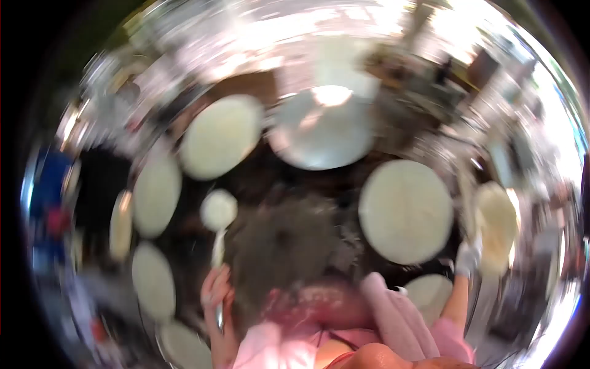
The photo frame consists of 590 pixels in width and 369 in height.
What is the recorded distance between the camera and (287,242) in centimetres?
140.4

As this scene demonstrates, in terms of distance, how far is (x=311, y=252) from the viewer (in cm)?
138.9

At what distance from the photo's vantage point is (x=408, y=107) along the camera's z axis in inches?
25.65

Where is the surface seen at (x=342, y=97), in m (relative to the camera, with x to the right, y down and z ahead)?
(0.135, -0.405, 0.697)

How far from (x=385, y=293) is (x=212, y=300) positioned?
0.342 meters

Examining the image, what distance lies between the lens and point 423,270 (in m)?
0.658

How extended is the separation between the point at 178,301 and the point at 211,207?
633mm

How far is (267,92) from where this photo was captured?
50.30 inches

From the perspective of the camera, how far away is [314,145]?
0.644m

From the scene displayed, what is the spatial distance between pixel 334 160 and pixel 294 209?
2.548 ft

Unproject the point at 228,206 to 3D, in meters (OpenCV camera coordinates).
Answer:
(-0.198, 0.023, 0.435)

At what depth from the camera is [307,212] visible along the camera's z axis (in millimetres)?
1371

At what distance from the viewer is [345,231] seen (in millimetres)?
1353

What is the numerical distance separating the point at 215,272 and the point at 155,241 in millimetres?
645

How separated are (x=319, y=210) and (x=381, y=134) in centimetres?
76.7

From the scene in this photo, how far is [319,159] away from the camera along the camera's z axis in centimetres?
64.8

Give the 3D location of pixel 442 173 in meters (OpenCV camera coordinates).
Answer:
(1.184, -0.203, 1.364)
